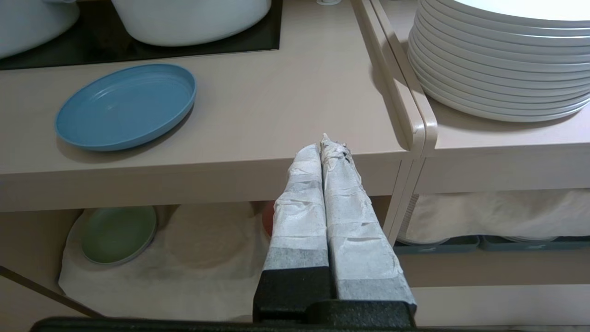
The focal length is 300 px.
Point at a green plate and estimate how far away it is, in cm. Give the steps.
Position in the image: (118, 234)
Opposite edges: (80, 237), (155, 234)
Apparent span = √((155 − 80)² + (237 − 234)²) = 75 px
Actual span ≈ 20.0 cm
Distance from the camera = focal length × actual span ÷ apparent span = 300 × 20.0 ÷ 75 = 80.0 cm
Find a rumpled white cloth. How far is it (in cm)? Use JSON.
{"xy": [207, 276], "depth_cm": 71.9}
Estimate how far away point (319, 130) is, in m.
0.382
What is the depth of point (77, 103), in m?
0.439
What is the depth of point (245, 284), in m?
0.718
